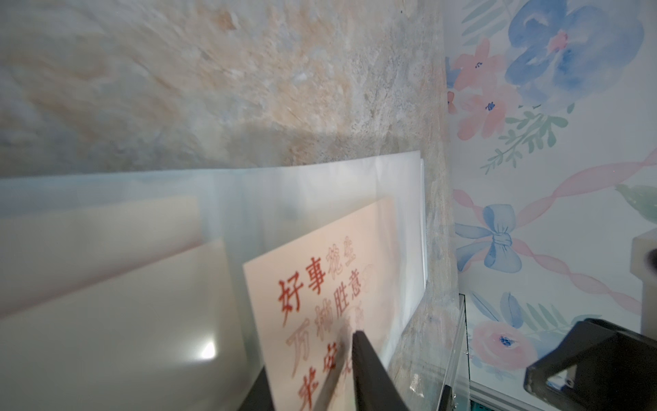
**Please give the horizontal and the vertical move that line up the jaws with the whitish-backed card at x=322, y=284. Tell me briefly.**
0.0cm to the left and 2.5cm up, then it's aligned.

